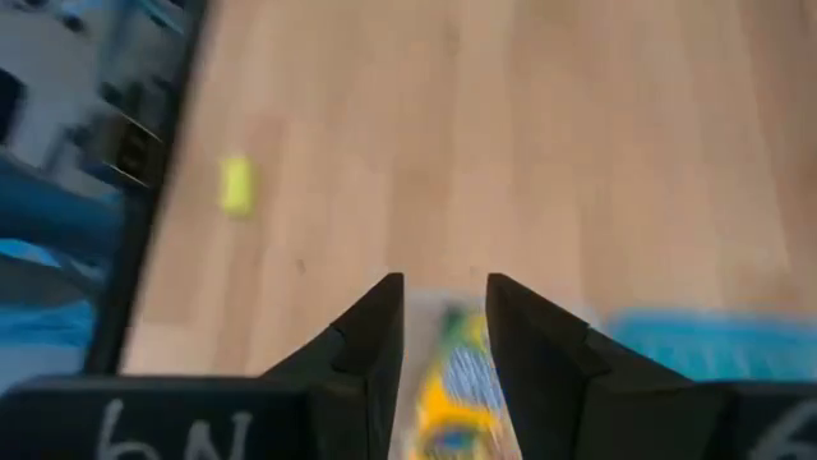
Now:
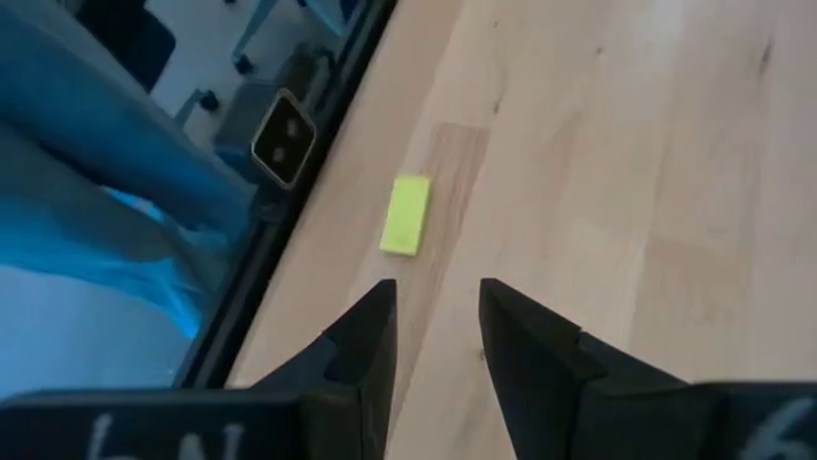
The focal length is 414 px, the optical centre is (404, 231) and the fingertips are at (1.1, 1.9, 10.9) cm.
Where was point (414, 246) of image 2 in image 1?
[247, 209]
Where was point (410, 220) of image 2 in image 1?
[241, 191]
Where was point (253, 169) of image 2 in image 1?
[117, 178]
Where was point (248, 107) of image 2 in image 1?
[103, 135]
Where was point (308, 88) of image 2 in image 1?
[150, 112]
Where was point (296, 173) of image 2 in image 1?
[152, 174]
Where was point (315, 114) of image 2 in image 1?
[160, 129]
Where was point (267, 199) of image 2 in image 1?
[134, 199]
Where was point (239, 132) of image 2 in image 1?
[99, 153]
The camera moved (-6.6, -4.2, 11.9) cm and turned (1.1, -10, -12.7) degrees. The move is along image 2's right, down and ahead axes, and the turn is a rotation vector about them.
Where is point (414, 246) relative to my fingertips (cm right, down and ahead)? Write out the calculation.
In image 1: (247, 209)
Lens distortion: small
Corrected for the turn = (247, 209) rotated by (-1.1, 10, 12.7) degrees = (332, 193)
Parallax in x = 332 - 414 = -82 px
Pixels from centre = 332 - 404 = -72 px
Depth = (focal length * move right - pixels from centre * move ahead) / parallax = (414 * (-6.6) - (-72) * 11.9) / (-82) = (-2732.4 - (-856.8)) / (-82) = -1875.6 / (-82) = 22.9 cm
Right of the camera = (x - centre x) * depth / focal length = (414 - 404) * 22.9 / 414 = 0.6 cm
Down from the camera = (y - centre y) * depth / focal length = (246 - 231) * 22.9 / 414 = 0.8 cm
Offset = (right, down, depth) - fingertips = (0.6, 0.8, 22.9) - (1.1, 1.9, 10.9) = (-0.5, -1.1, 12.0) cm
Between the fingers? no
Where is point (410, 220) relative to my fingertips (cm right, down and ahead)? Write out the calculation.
In image 1: (241, 191)
Lens distortion: small
Corrected for the turn = (241, 191) rotated by (-1.1, 10, 12.7) degrees = (331, 175)
Parallax in x = 331 - 410 = -79 px
Pixels from centre = 331 - 404 = -73 px
Depth = (focal length * move right - pixels from centre * move ahead) / parallax = (414 * (-6.6) - (-73) * 11.9) / (-79) = (-2732.4 - (-868.7)) / (-79) = -1863.7 / (-79) = 23.6 cm
Right of the camera = (x - centre x) * depth / focal length = (410 - 404) * 23.6 / 414 = 0.3 cm
Down from the camera = (y - centre y) * depth / focal length = (220 - 231) * 23.6 / 414 = -0.6 cm
Offset = (right, down, depth) - fingertips = (0.3, -0.6, 23.6) - (1.1, 1.9, 10.9) = (-0.8, -2.5, 12.7) cm
Between the fingers? no
